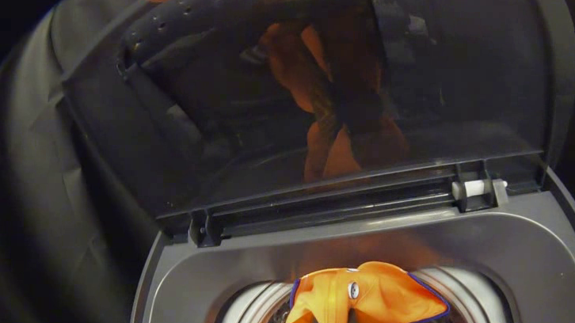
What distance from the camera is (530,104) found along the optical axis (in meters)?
0.111

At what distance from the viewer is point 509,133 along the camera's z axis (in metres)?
0.126

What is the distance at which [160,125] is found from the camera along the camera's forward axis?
0.188 metres

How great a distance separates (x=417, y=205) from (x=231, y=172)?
5.53 inches

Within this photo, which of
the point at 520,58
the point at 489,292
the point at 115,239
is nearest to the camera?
the point at 520,58

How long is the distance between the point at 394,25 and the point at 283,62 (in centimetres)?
6.7

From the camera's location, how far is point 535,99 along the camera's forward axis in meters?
0.107

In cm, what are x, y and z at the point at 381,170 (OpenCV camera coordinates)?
(6.3, 0.6, 16.7)

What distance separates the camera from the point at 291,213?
199 millimetres

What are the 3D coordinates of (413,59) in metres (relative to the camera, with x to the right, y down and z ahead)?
(0.066, -0.071, 0.126)

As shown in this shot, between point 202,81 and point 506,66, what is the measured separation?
7.53 inches

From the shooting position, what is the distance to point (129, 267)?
608 millimetres

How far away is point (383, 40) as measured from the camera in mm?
124

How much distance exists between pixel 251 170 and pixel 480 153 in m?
0.164

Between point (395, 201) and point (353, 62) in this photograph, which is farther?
point (395, 201)

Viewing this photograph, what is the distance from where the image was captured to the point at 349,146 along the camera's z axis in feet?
0.546

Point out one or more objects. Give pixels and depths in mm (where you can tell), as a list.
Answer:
- washing machine (371, 239): 162 mm
- dark transparent lid (313, 66)

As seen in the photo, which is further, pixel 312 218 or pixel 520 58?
pixel 312 218
